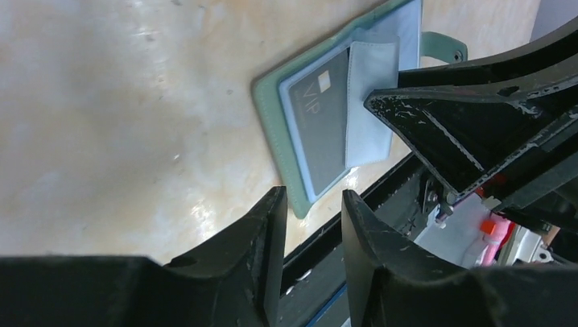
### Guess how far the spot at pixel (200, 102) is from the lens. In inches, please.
6.2in

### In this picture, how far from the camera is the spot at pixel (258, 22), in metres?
0.163m

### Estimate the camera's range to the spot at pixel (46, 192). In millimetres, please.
128mm

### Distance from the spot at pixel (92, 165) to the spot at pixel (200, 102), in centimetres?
5.0cm

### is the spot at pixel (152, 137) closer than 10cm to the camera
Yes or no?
No

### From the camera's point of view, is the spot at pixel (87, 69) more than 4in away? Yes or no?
Yes

